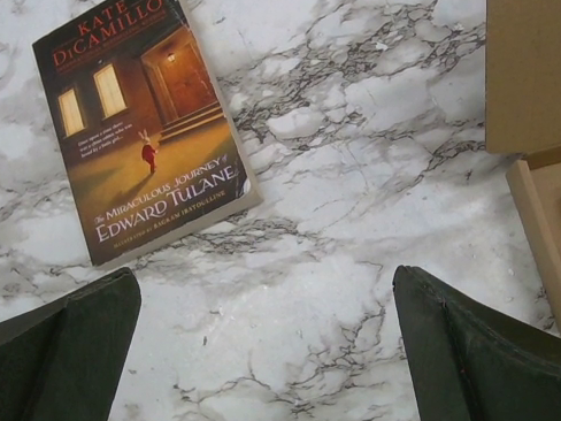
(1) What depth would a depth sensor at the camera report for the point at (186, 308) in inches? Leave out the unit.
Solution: 12.2
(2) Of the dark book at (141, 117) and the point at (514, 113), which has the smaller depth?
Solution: point at (514, 113)
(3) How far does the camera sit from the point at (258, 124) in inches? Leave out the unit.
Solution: 13.0
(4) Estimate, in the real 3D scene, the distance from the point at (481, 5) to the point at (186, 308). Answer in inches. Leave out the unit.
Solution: 11.7
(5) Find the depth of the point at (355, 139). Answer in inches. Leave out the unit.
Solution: 12.4
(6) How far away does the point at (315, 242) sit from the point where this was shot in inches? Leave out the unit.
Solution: 11.9
